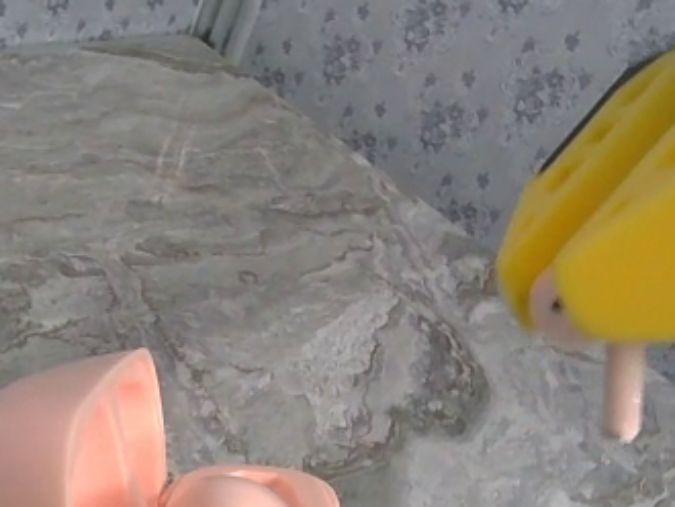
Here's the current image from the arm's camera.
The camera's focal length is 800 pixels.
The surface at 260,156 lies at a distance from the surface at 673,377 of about 0.37 m.
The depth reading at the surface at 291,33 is 0.78 m.
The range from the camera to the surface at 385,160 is 0.76 m.
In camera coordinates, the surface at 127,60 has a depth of 0.64 m.
